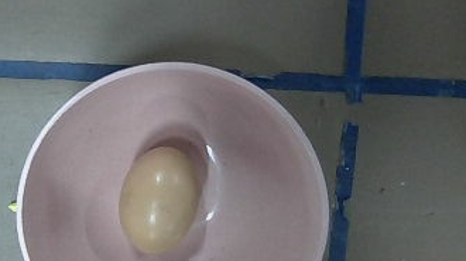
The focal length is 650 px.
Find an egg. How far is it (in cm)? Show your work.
Pixel: (160, 191)
Edge pixels: (159, 147), (159, 253)
Apparent size = 253 - 147 = 106 px
Physical size ≈ 5.6 cm
Distance = focal length × physical size / apparent size = 650 × 5.6 / 106 = 34.3 cm
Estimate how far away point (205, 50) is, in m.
0.363
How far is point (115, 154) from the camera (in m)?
0.364
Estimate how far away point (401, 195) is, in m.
0.377
